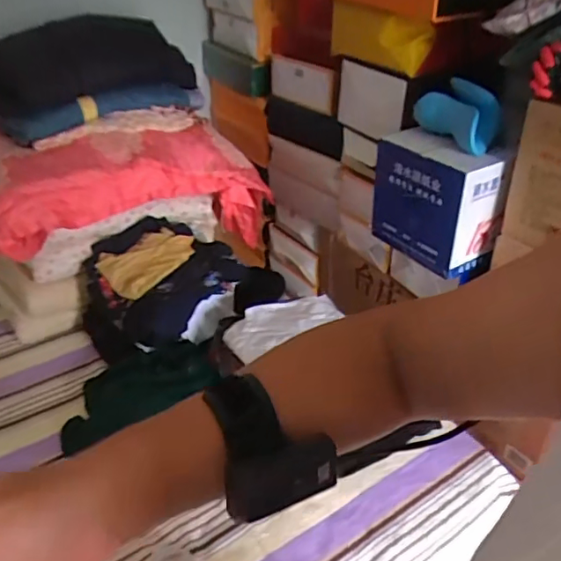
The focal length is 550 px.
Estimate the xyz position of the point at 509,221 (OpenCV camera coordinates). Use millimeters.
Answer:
(436, -112, 1043)

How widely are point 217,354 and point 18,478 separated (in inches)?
38.17

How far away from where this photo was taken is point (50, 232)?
52.59 inches

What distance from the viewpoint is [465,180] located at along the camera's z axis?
1063mm

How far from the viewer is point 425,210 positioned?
3.820ft

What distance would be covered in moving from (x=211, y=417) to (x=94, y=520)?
0.278 ft

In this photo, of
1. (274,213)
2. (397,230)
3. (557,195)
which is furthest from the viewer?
(274,213)

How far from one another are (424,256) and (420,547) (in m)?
0.57

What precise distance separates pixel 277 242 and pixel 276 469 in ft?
5.00

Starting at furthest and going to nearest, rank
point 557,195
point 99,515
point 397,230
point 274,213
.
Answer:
point 274,213, point 397,230, point 557,195, point 99,515

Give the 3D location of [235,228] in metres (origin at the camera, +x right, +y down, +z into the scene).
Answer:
(-0.141, -0.164, 1.736)

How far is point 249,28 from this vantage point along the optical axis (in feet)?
5.06

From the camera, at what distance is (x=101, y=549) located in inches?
11.98

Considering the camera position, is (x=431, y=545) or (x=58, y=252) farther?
(x=58, y=252)

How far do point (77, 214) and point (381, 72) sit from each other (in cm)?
81.7

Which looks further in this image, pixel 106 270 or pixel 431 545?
pixel 106 270

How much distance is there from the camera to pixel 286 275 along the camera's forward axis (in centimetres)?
174.9

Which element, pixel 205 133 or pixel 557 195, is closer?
pixel 557 195

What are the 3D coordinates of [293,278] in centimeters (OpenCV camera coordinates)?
(4.2, -0.6, 175.5)

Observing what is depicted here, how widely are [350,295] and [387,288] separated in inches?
7.94

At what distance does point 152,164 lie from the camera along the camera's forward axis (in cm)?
137.5

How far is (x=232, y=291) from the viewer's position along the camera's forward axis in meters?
1.42

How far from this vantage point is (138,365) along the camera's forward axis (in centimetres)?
129.3
